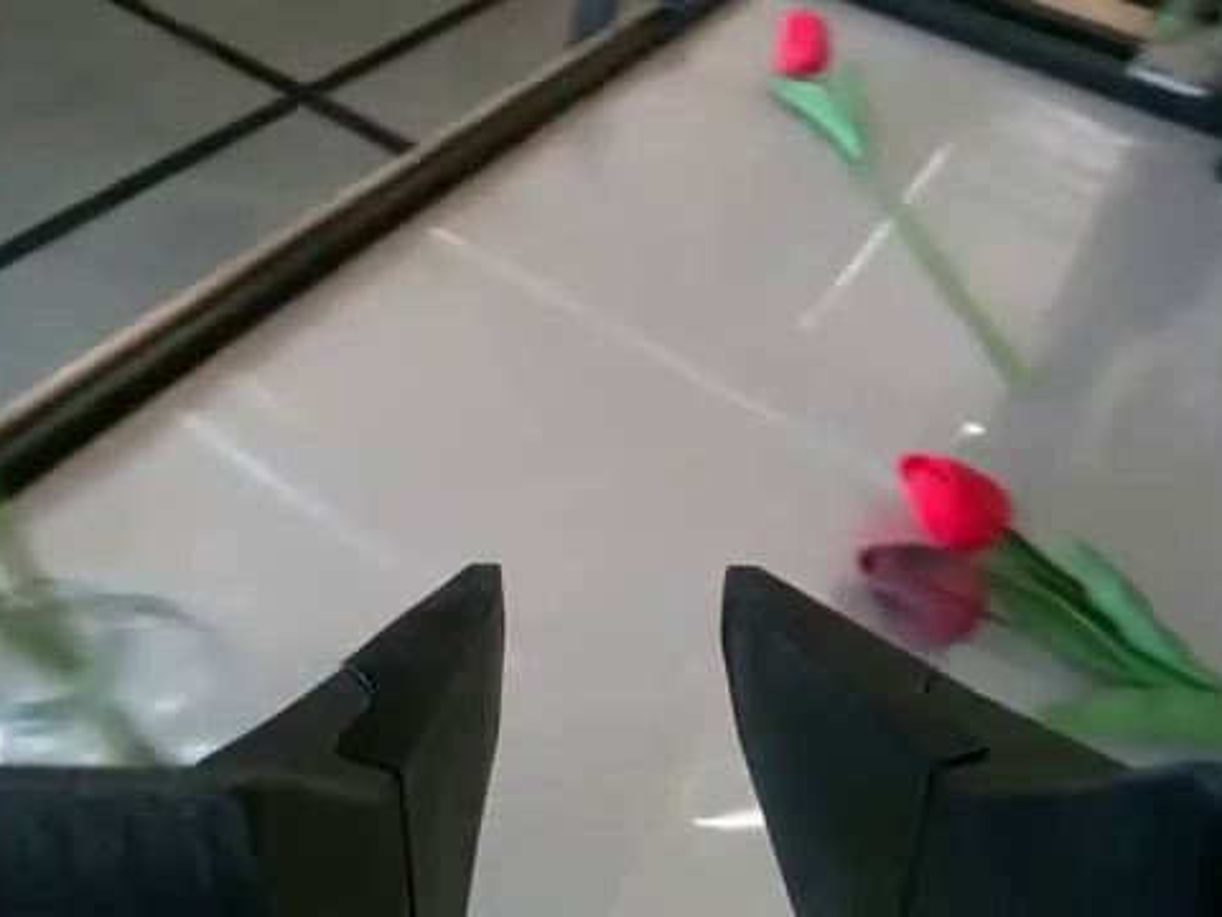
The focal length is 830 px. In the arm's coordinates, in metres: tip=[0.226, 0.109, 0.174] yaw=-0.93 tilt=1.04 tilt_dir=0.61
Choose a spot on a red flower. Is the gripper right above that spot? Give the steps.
Red flower: pixel (958, 500)
Where the gripper would land: (552, 911)
Error right in the picture ~ 0.157 m
Error up in the picture ~ 0.136 m
Picture right, in the arm's axes = (cos(yaw), sin(yaw)) = (cos(-0.93), sin(-0.93)) = (0.598, -0.802)
Picture up, in the arm's axes = (-sin(yaw), cos(yaw)) = (0.802, 0.598)
Move = error right * picture right + error up * picture up = 0.157 * (0.598, -0.802) + 0.136 * (0.802, 0.598) = (0.203, -0.045) m
Target = tip + move = (0.226, 0.109) + (0.203, -0.045) = (0.429, 0.064) m
Distance to move = sqrt(0.203**2 + (-0.045)**2) = 0.208 m
Lined up (within 0.02 m)? 0.208 >= 0.02, so no
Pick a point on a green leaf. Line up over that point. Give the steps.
Green leaf: pixel (1172, 714)
Where the gripper would land: (552, 911)
Error right in the picture ~ 0.223 m
Error up in the picture ~ 0.061 m
Picture right, in the arm's axes = (cos(yaw), sin(yaw)) = (cos(-0.93), sin(-0.93)) = (0.598, -0.802)
Picture up, in the arm's axes = (-sin(yaw), cos(yaw)) = (0.802, 0.598)
Move = error right * picture right + error up * picture up = 0.223 * (0.598, -0.802) + 0.061 * (0.802, 0.598) = (0.182, -0.142) m
Target = tip + move = (0.226, 0.109) + (0.182, -0.142) = (0.408, -0.033) m
Distance to move = sqrt(0.182**2 + (-0.142)**2) = 0.231 m
Lined up before moving (within 0.02 m)? 0.231 >= 0.02, so no
